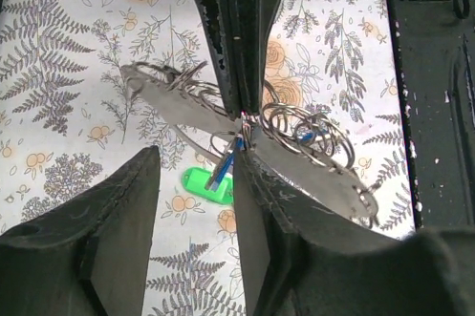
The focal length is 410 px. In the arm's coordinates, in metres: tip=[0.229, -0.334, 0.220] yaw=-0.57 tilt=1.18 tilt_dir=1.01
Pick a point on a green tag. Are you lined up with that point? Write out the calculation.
Green tag: at (194, 188)
Spot straight below the gripper: (200, 203)
Offset right in the image ≈ -0.005 m
Offset up in the image ≈ 0.012 m
Image right, in the arm's axes = (cos(yaw), sin(yaw)) = (cos(-0.57), sin(-0.57)) = (0.842, -0.540)
Image up, in the arm's axes = (-sin(yaw), cos(yaw)) = (0.540, 0.842)
Move = offset right * image right + offset up * image up = -0.005 * (0.842, -0.540) + 0.012 * (0.540, 0.842) = (0.002, 0.013) m
Target = tip + move = (0.229, -0.334) + (0.002, 0.013) = (0.231, -0.321) m
Length of the move = sqrt(0.002^2 + 0.013^2) = 0.013 m
Lined up (within 0.02 m)? 0.013 < 0.02, so yes
